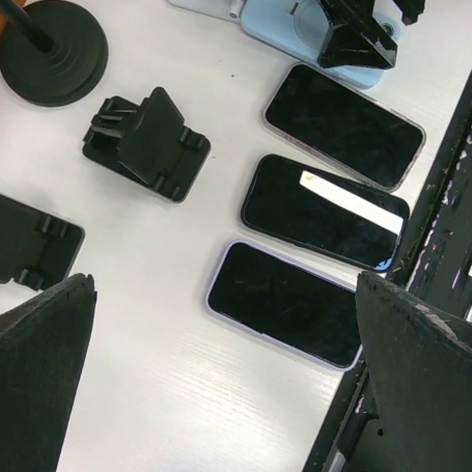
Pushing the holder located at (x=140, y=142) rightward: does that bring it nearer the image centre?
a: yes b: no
a
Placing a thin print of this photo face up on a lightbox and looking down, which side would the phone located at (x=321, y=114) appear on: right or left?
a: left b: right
b
